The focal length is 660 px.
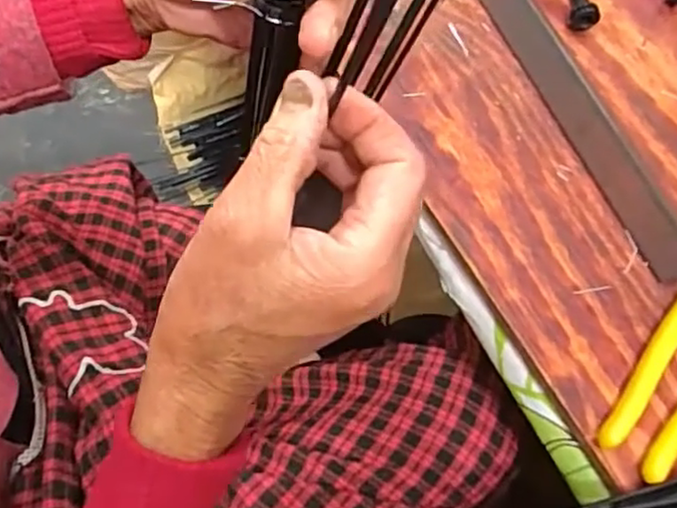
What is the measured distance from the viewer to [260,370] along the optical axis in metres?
0.235

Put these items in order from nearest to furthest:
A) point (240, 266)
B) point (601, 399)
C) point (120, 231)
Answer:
point (240, 266)
point (601, 399)
point (120, 231)

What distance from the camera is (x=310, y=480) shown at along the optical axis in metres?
0.429

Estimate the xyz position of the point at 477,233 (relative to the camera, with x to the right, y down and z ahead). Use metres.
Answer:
(0.080, -0.012, 0.386)

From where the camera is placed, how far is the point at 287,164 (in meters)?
0.228

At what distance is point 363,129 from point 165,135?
1062mm

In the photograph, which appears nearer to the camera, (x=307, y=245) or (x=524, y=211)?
(x=307, y=245)

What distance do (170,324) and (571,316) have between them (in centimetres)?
23.9

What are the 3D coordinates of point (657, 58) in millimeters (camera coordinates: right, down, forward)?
(211, -129, 435)

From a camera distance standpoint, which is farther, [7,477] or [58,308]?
[58,308]

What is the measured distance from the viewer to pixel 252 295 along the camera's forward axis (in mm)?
222

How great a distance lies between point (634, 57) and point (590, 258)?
0.148m

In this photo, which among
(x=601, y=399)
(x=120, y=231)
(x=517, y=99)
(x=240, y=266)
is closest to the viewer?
(x=240, y=266)

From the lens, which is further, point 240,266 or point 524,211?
point 524,211

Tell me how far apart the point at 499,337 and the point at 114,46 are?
0.266 m

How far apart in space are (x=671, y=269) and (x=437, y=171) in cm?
14.3

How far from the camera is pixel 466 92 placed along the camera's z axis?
0.415m

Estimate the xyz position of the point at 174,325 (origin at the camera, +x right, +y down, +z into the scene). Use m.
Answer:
(-0.057, 0.024, 0.230)

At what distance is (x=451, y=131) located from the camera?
404mm

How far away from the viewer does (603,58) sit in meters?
0.430

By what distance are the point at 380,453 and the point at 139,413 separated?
0.235 meters

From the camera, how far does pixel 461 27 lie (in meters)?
0.429

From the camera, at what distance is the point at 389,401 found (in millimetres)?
459
